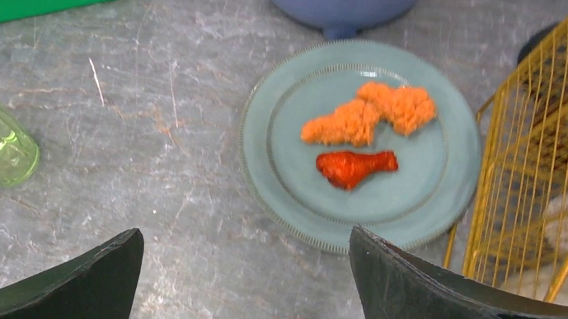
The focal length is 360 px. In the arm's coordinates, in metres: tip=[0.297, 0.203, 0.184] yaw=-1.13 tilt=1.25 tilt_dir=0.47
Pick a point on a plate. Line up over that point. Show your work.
Plate: at (406, 204)
Going straight down, the gripper lands at: (261, 284)
Offset right in the picture ≈ 0.133 m
Offset up in the picture ≈ 0.071 m
Picture right, in the arm's axes = (cos(yaw), sin(yaw)) = (cos(-1.13), sin(-1.13)) = (0.427, -0.904)
Picture up, in the arm's axes = (-sin(yaw), cos(yaw)) = (0.904, 0.427)
Move = offset right × picture right + offset up × picture up = 0.133 × (0.427, -0.904) + 0.071 × (0.904, 0.427) = (0.121, -0.090) m
New position = tip + move = (0.297, 0.203) + (0.121, -0.090) = (0.418, 0.113) m
Distance to move = √(0.121² + (-0.090)²) = 0.151 m
Already lined up (within 0.02 m)? 0.151 ≥ 0.02, so no
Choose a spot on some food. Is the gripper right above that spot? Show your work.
Food: at (345, 166)
Going straight down, the gripper lands at: (261, 284)
Offset right in the picture ≈ 0.076 m
Offset up in the picture ≈ 0.095 m
Picture right, in the arm's axes = (cos(yaw), sin(yaw)) = (cos(-1.13), sin(-1.13)) = (0.427, -0.904)
Picture up, in the arm's axes = (-sin(yaw), cos(yaw)) = (0.904, 0.427)
Move = offset right × picture right + offset up × picture up = 0.076 × (0.427, -0.904) + 0.095 × (0.904, 0.427) = (0.118, -0.028) m
New position = tip + move = (0.297, 0.203) + (0.118, -0.028) = (0.415, 0.175) m
Distance to move = √(0.118² + (-0.028)²) = 0.121 m
Lined up (within 0.02 m)? 0.121 ≥ 0.02, so no
